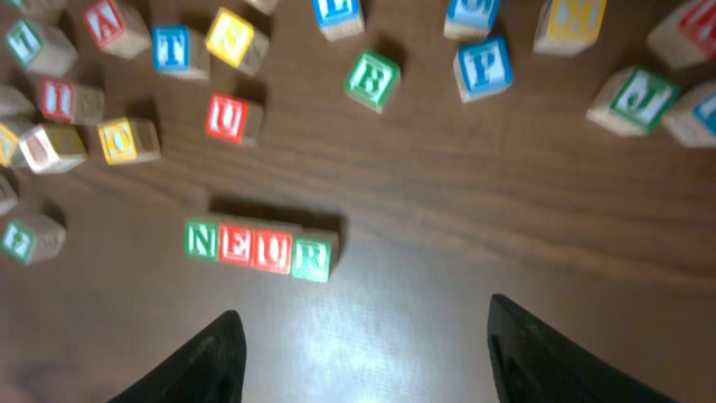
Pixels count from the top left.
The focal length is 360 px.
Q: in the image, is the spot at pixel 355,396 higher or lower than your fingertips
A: The spot at pixel 355,396 is lower in the image.
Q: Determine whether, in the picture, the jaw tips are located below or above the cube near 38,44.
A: The jaw tips appear below the cube near 38,44 in the picture.
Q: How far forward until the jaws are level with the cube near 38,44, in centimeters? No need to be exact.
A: About 25 centimeters.
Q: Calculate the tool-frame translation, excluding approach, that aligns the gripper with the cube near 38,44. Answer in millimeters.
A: It's 259 millimeters left and 64 millimeters up.
